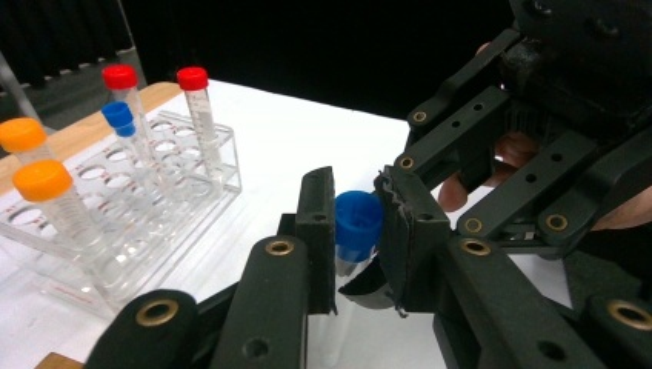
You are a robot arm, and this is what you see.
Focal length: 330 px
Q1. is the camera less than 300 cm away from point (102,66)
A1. Yes

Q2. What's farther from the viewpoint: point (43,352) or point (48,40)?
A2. Point (48,40)

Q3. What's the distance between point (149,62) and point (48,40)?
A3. 101.0 cm

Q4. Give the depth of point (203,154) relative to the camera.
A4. 26.5 cm

